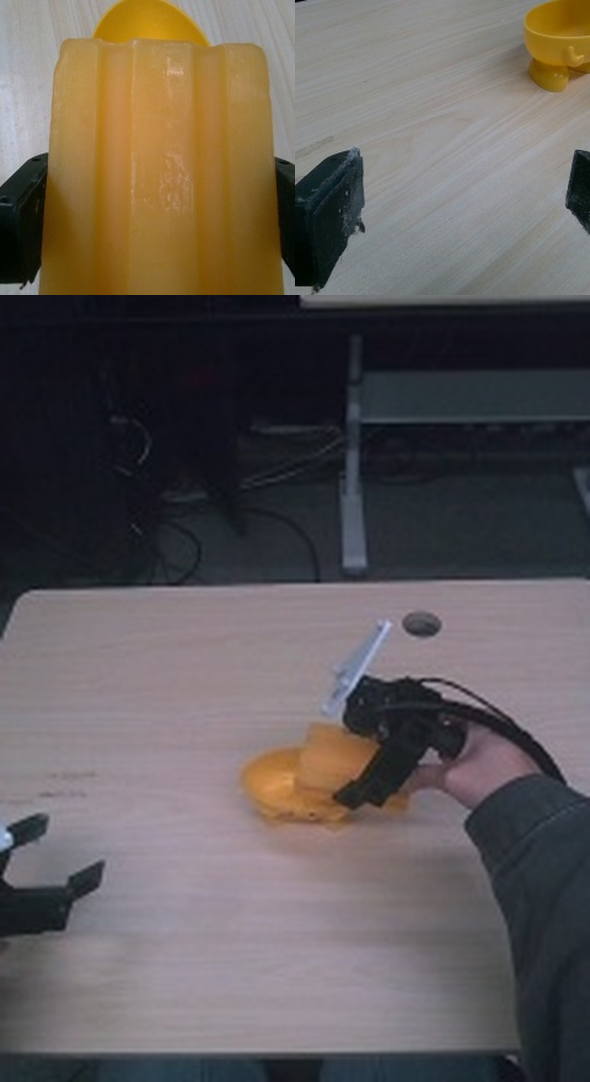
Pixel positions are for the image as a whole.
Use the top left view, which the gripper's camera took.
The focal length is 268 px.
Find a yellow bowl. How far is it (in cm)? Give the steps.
Location: (150, 21)
Edges: (99, 19), (196, 23)
Apparent span = sqrt((196 - 99)^2 + (23 - 19)^2) = 97 px
Real span: about 5.4 cm
Depth = focal length * real span / apparent span = 268 * 5.4 / 97 = 14.9 cm
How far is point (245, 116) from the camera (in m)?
0.079
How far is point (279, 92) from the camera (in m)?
0.205
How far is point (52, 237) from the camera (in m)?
0.076
